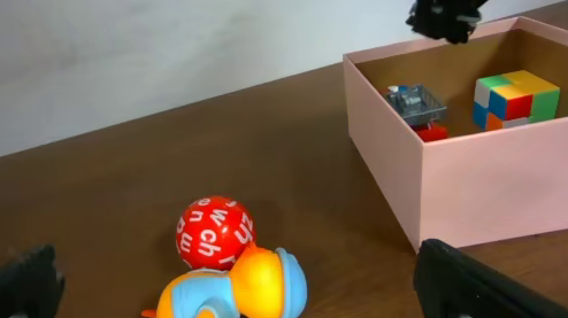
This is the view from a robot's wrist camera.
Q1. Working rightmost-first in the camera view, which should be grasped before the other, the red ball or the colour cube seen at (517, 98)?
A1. the colour cube

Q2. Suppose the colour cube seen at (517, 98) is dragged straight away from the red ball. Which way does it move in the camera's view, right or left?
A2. right

